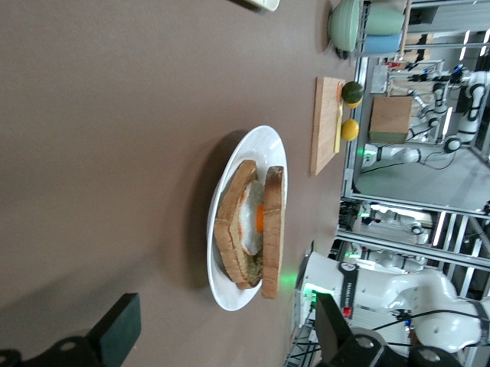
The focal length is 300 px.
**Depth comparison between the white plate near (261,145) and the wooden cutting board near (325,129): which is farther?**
I'd go with the wooden cutting board.

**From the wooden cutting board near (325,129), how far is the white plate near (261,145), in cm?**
~47.4 centimeters

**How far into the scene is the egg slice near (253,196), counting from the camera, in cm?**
About 34.6 centimeters from the camera.

